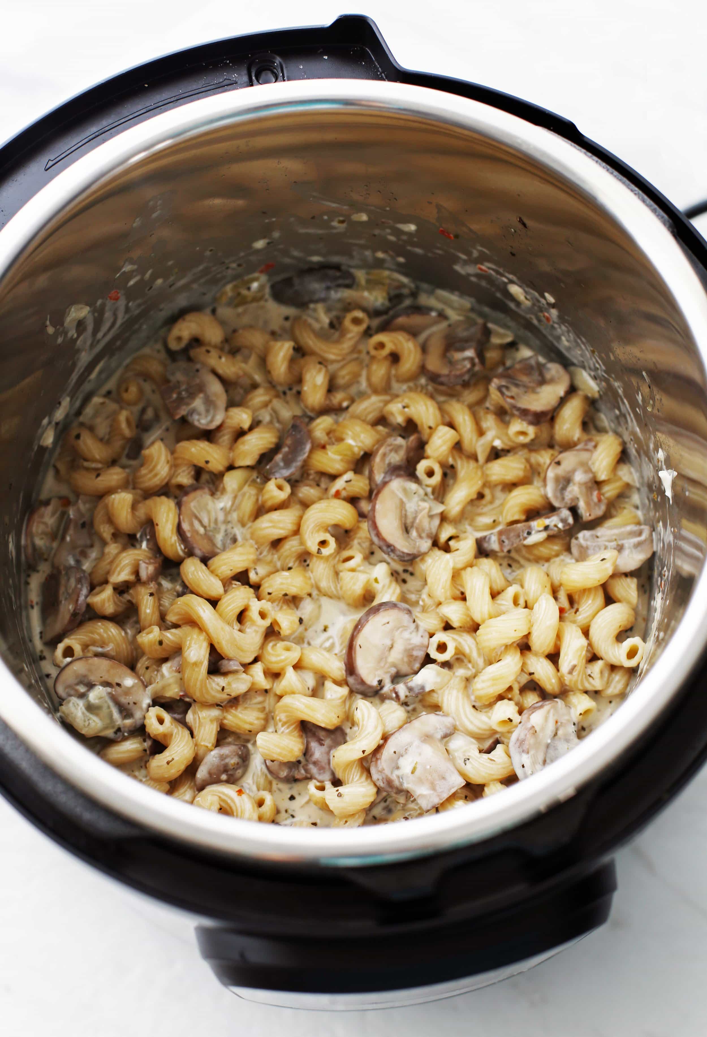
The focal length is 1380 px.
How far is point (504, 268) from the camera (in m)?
0.463
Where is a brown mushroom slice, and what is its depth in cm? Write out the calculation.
Location: (525, 532)
Edge pixels: (476, 548), (573, 516)
Size in the image = √((573 - 476)² + (548 - 516)²) = 102 px
Actual size ≈ 3.4 cm
Depth = focal length · actual size / size in the image = 1380 · 3.4 / 102 = 46.0 cm
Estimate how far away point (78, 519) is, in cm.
46.8
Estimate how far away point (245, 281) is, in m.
0.486
